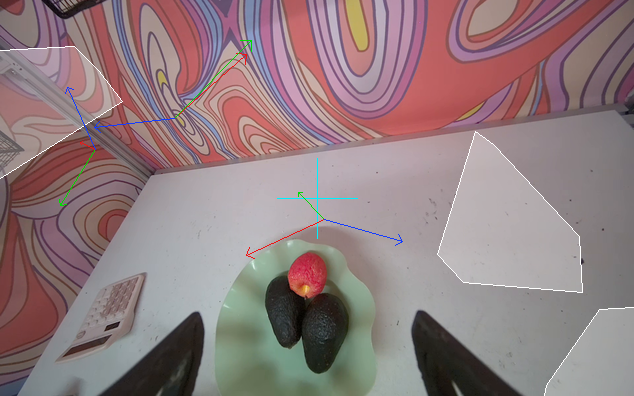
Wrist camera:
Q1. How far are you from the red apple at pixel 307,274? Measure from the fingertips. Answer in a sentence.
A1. The gap is 0.218 metres.

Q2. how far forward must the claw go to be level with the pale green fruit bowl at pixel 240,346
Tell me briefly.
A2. 0.138 metres more.

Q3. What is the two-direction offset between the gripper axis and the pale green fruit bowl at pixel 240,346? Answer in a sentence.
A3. The offset is 0.092 metres to the left and 0.244 metres down.

